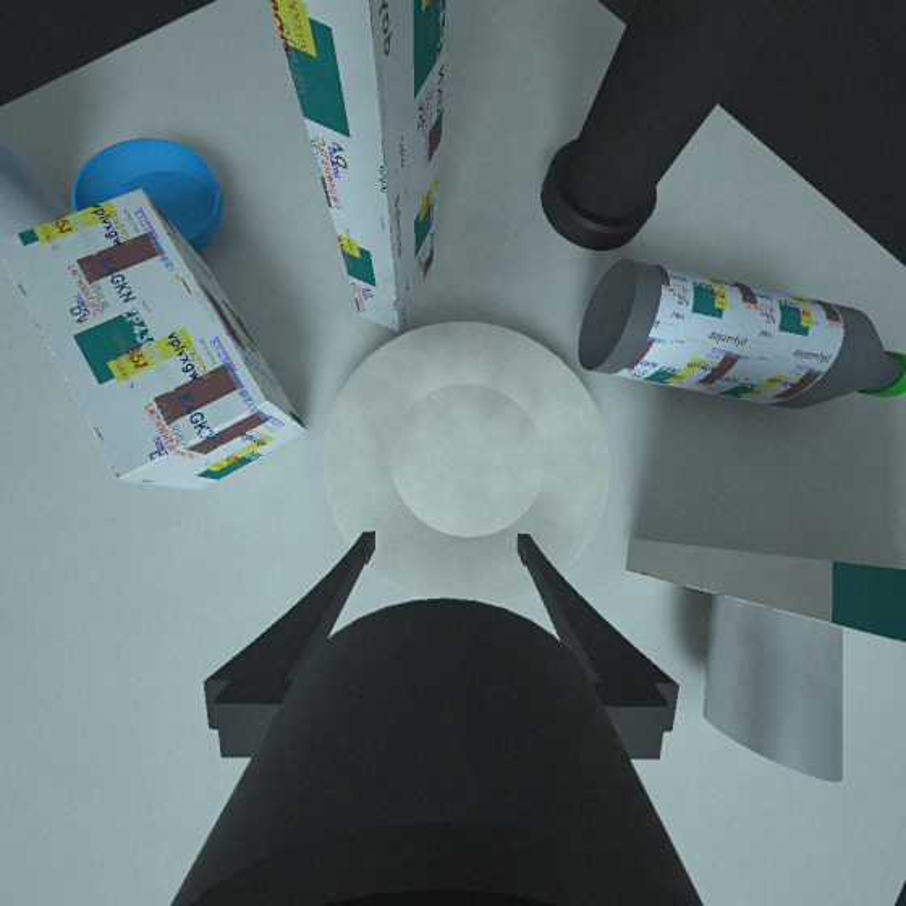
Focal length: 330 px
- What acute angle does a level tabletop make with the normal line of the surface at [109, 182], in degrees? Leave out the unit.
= 31
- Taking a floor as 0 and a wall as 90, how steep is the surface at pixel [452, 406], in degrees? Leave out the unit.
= 0
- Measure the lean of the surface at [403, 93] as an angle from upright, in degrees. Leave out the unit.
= 0
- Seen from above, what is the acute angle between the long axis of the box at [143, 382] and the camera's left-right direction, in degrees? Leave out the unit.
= 57
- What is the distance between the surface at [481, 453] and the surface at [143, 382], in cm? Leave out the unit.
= 18.2
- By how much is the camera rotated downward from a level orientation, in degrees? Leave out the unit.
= 78
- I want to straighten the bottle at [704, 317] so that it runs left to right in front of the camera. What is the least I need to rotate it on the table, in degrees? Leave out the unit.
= 8
